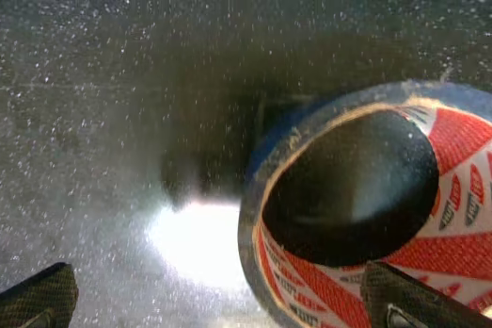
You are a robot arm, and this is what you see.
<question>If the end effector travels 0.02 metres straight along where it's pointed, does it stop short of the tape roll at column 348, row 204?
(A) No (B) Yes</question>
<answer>(B) Yes</answer>
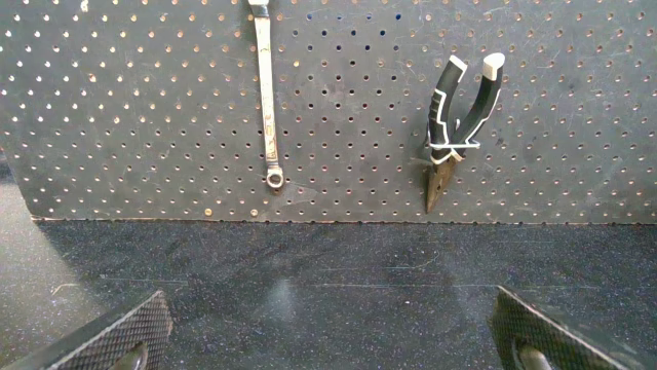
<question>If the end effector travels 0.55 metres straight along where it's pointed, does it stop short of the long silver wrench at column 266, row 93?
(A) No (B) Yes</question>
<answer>(A) No</answer>
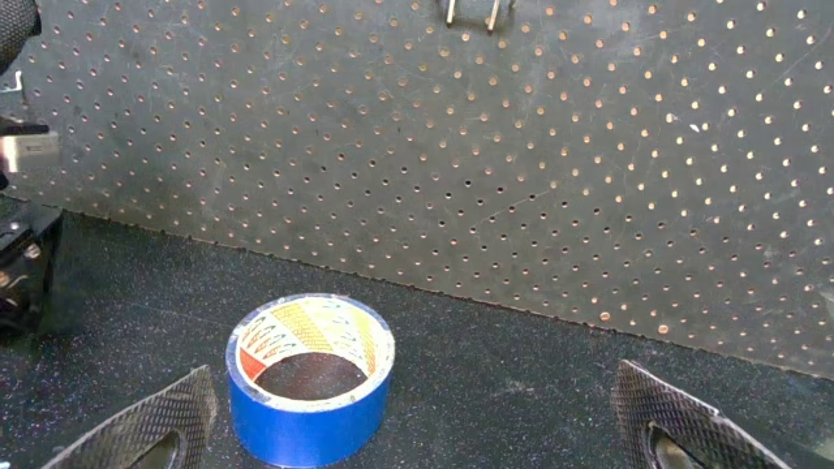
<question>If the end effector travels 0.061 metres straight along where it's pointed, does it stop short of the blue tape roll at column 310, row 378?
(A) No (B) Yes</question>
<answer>(B) Yes</answer>
